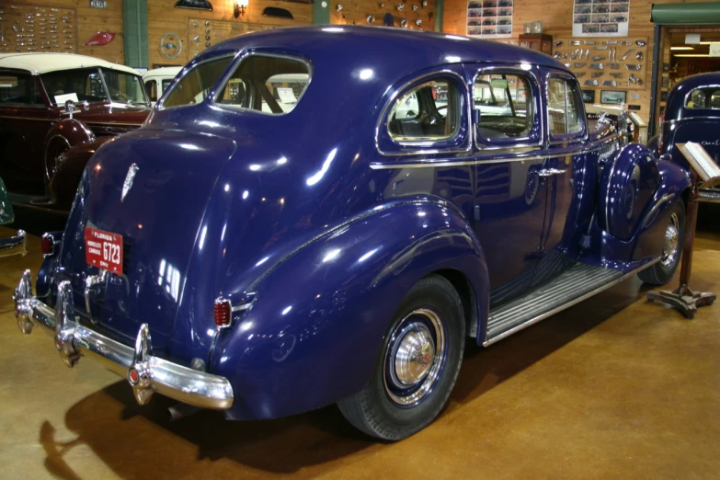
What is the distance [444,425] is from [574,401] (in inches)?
29.6

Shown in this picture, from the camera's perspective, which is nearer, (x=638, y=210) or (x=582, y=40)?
(x=638, y=210)

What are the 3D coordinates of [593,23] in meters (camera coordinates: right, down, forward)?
(4.96, -4.60, 14.34)

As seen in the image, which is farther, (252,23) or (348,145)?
(252,23)

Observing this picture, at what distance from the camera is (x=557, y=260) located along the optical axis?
434 cm

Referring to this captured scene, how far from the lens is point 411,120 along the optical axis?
350 centimetres

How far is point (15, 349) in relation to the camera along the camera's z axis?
13.3 feet

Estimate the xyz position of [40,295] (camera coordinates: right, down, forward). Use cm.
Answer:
(-153, 27, 322)

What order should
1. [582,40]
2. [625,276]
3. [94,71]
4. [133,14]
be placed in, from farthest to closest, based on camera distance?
1. [582,40]
2. [133,14]
3. [94,71]
4. [625,276]

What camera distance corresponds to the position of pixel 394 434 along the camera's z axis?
9.78 ft

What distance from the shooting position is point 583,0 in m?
14.4

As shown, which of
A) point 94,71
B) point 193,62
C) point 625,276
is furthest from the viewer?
point 94,71

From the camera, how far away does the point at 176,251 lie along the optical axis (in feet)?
8.63

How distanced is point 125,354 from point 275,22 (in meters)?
12.3

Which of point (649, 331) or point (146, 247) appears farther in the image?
point (649, 331)

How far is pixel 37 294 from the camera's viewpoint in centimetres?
325

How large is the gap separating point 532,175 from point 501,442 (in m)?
1.51

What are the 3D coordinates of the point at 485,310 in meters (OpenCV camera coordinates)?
(0.61, 0.34, 3.27)

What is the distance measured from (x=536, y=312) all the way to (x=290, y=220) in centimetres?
169

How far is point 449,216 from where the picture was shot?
9.97 ft

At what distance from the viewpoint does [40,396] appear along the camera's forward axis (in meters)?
3.45

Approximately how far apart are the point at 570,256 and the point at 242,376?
2780 mm

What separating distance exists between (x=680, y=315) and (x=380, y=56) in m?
3.11
